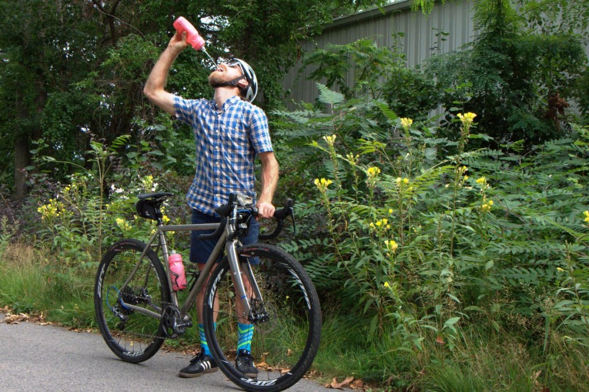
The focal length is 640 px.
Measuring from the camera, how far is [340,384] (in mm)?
4227

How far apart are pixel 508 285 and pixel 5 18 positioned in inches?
544

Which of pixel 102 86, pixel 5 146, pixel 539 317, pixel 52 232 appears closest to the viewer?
pixel 539 317

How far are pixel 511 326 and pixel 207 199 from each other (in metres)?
2.25

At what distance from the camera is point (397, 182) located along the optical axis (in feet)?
14.8

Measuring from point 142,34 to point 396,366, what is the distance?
1153 centimetres

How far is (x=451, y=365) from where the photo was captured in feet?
12.9

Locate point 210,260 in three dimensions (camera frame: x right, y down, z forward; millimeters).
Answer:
(-553, 424, 4211)

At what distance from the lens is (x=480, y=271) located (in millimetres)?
4496

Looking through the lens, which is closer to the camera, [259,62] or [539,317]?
[539,317]

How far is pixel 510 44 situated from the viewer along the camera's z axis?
832 cm

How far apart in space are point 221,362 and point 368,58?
8.49 metres

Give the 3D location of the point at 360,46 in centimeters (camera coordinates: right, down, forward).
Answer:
(122, -274, 1177)

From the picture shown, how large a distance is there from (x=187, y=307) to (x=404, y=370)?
1.51 metres

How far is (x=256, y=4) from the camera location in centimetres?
1325

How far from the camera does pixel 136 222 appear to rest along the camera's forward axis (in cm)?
677

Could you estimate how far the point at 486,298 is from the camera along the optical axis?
14.5 ft

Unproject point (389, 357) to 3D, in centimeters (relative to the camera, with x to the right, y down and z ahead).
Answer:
(62, 106, 421)

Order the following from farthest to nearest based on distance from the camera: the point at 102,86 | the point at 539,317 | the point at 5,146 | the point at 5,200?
the point at 5,146, the point at 102,86, the point at 5,200, the point at 539,317

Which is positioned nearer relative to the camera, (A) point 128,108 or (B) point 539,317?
(B) point 539,317

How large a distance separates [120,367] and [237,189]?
5.28ft

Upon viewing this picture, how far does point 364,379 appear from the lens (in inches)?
168

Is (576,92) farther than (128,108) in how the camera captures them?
No
